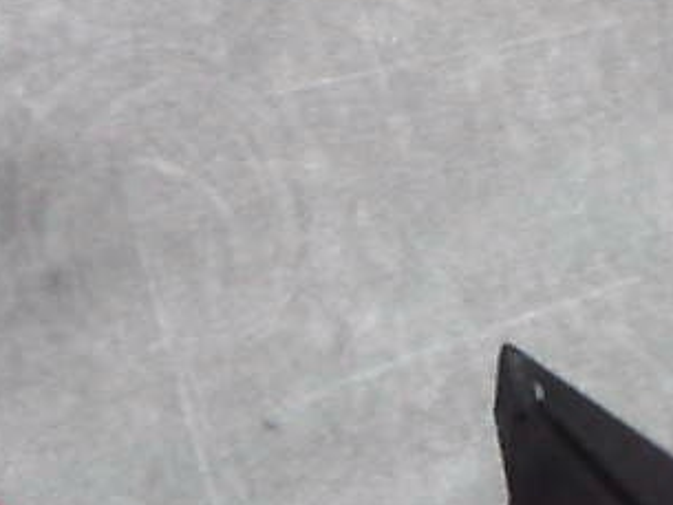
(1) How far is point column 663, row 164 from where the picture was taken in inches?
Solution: Approximately 13.4 inches
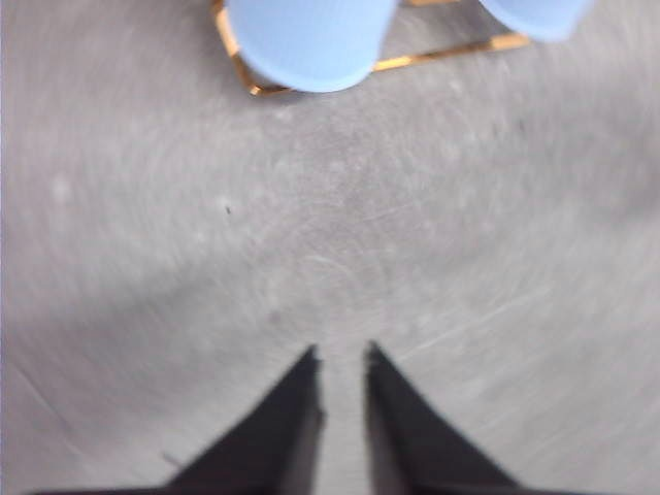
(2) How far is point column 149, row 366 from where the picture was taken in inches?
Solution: Approximately 8.8 inches
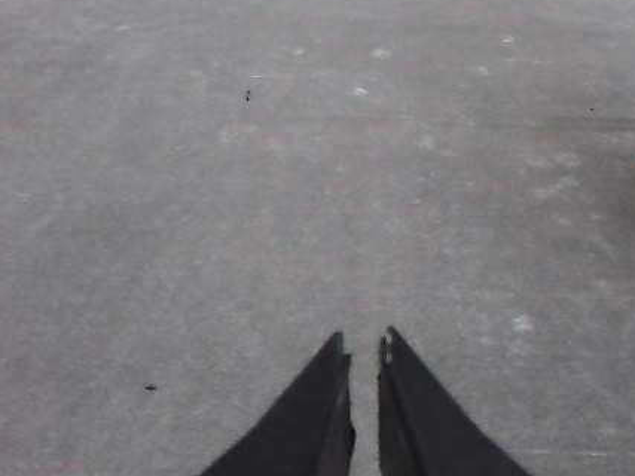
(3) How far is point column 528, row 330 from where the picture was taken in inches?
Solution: Approximately 11.2 inches
